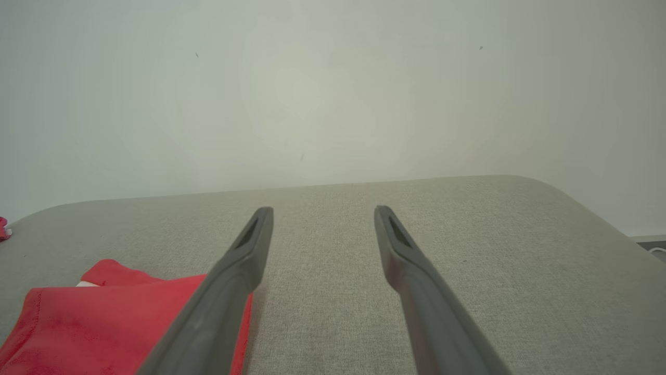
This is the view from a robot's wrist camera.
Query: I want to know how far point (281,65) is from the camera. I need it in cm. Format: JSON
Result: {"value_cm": 50.2}
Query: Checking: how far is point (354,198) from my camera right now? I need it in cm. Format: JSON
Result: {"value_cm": 38.7}
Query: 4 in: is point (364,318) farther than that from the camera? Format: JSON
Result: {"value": true}
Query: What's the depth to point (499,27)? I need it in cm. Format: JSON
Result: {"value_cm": 43.6}
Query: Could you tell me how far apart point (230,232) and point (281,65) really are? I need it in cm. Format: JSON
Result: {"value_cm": 34.5}
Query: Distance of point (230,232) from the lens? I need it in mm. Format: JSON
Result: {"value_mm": 332}
